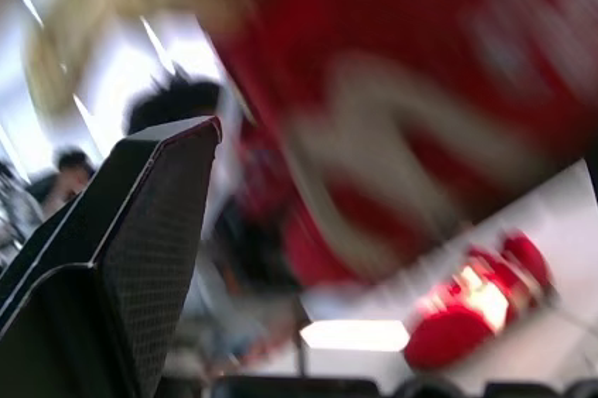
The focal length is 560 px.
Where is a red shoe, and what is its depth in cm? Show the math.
Pixel: (495, 288)
Opposite edges: (405, 352), (538, 251)
Span in the image = √((538 − 405)² + (352 − 251)²) = 167 px
Physical span ≈ 16.1 cm
Distance from the camera = focal length × physical span / span in the image = 560 × 16.1 / 167 = 54.0 cm
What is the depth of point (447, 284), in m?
0.553
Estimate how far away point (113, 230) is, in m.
0.064
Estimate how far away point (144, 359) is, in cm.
7.0
